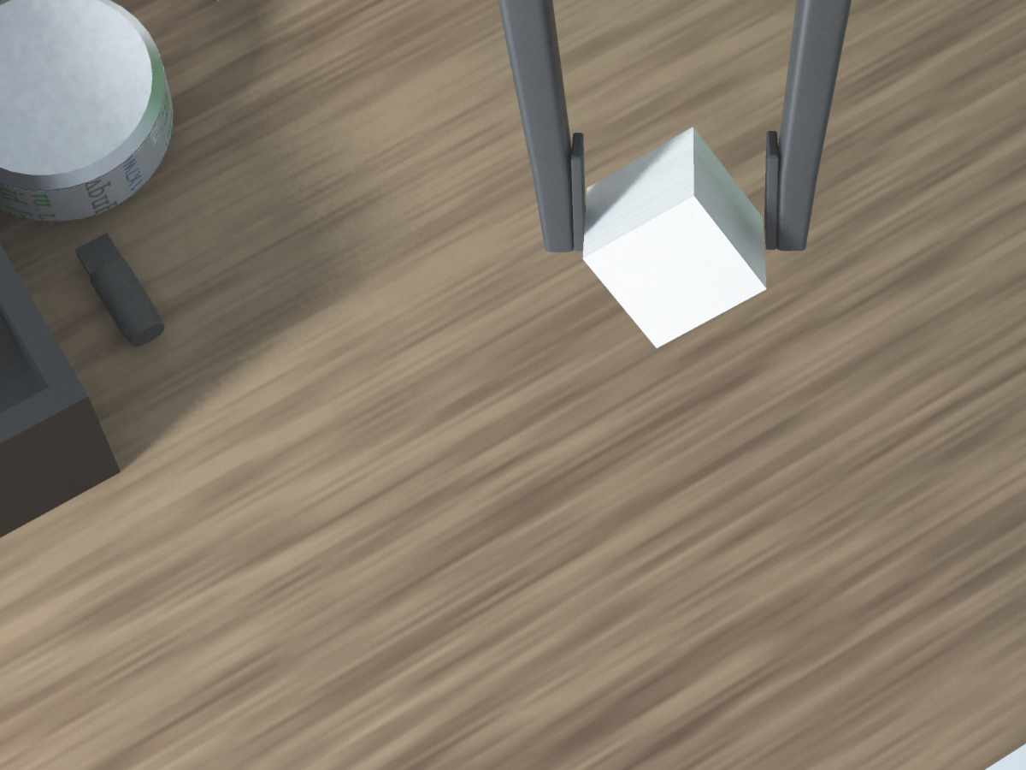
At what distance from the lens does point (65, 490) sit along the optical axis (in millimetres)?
831

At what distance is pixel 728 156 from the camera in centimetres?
89.6

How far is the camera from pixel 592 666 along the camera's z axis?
2.692 ft

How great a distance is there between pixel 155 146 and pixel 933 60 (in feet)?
0.99

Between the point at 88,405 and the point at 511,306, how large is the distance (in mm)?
171

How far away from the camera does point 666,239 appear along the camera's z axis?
506 mm

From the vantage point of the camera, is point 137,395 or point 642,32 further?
point 642,32

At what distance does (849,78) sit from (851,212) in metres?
0.06

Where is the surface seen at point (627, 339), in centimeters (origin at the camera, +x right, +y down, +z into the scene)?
(4.2, -1.7, 86.7)

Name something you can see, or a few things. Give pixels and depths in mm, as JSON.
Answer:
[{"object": "block", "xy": [675, 238], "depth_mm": 506}]

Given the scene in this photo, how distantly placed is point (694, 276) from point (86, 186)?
0.40 metres

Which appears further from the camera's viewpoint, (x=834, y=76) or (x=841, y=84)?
(x=841, y=84)

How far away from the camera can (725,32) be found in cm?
91.6

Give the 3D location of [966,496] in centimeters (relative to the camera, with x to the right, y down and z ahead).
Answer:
(16.4, 4.0, 84.6)

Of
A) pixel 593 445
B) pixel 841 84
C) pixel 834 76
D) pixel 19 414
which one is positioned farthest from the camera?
pixel 841 84

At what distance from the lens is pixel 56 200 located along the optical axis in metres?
0.86

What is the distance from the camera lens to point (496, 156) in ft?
2.94

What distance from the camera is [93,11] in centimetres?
87.5
